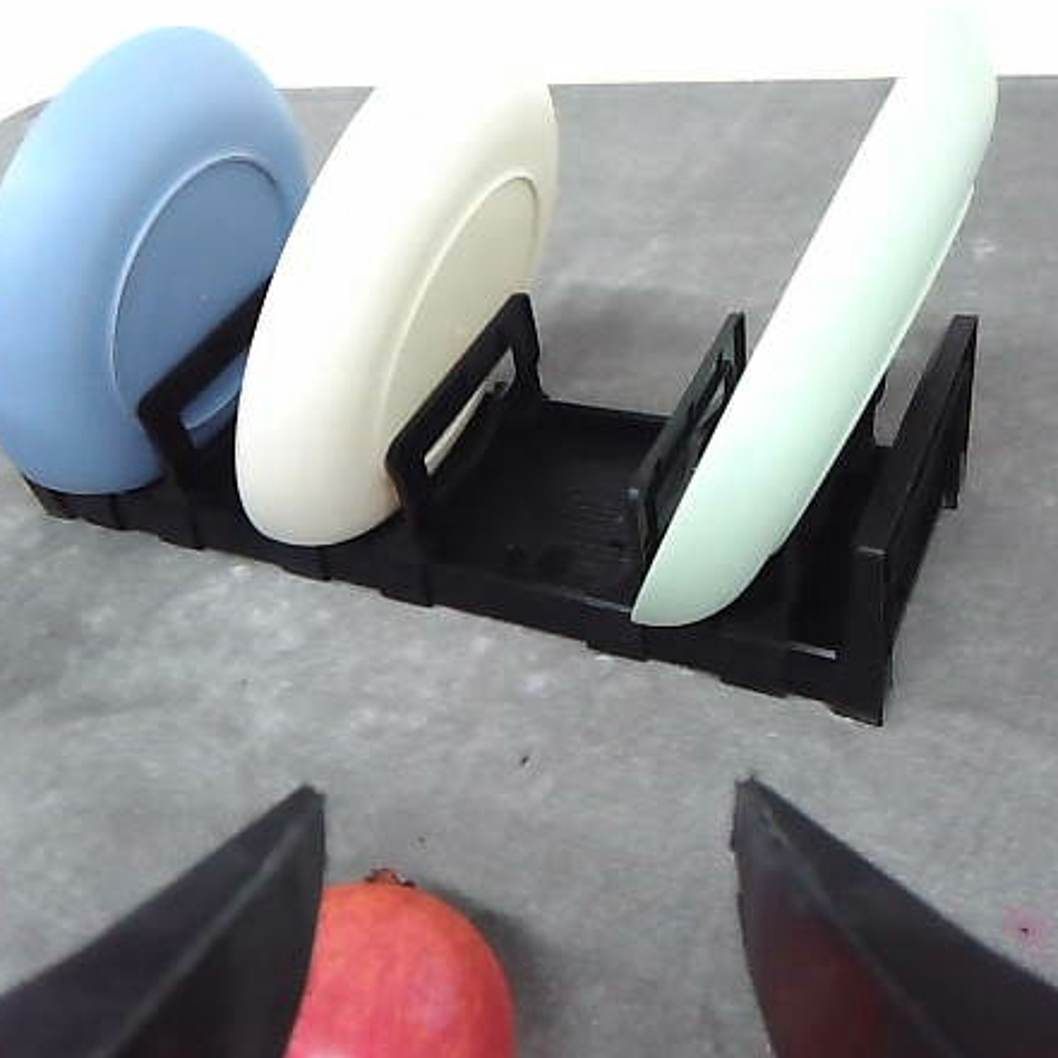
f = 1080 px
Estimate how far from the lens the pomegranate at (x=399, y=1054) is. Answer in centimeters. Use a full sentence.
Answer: The pomegranate at (x=399, y=1054) has a depth from the camera of 24.1 centimeters.
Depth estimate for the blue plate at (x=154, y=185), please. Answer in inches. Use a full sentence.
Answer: In this image, the depth of the blue plate at (x=154, y=185) is roughly 15.4 inches.
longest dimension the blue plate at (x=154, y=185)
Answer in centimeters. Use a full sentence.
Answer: Judging from the image, the blue plate at (x=154, y=185) is about 17.9 centimeters long.
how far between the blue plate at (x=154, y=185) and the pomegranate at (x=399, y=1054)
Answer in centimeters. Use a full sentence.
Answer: The distance separating the blue plate at (x=154, y=185) and the pomegranate at (x=399, y=1054) is roughly 30.6 centimeters.
